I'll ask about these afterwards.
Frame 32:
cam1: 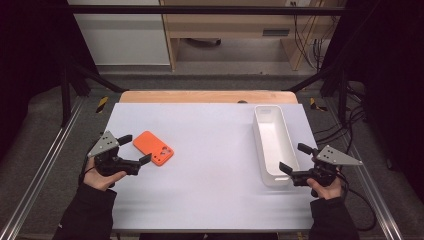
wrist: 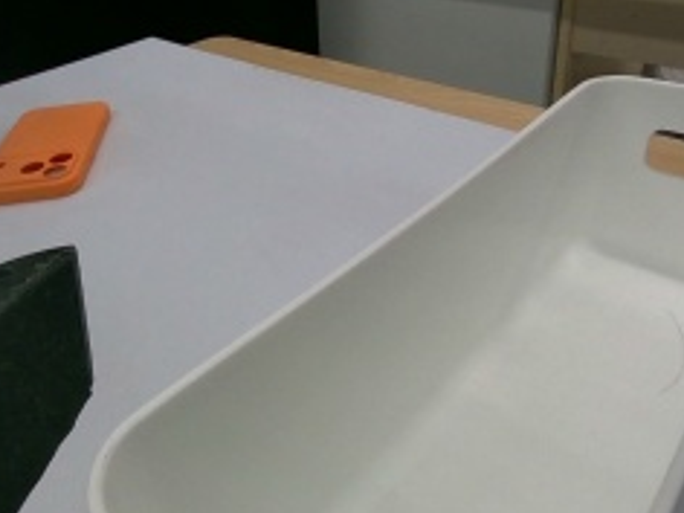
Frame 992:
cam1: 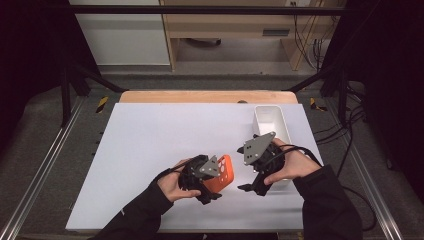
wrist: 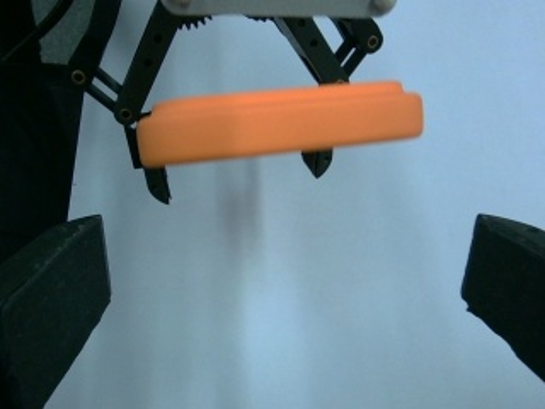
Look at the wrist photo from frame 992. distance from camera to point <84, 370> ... 21.1 cm
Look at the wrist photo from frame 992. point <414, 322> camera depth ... 26.5 cm
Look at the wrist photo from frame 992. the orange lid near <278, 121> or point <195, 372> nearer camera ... the orange lid near <278, 121>
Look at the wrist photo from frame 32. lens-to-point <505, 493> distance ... 22.1 cm
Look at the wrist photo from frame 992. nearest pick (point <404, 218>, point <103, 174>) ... point <103, 174>
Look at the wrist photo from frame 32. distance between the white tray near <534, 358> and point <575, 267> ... 7.0 cm
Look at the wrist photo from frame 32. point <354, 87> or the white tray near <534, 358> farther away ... point <354, 87>
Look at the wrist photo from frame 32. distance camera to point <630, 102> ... 28.4 cm
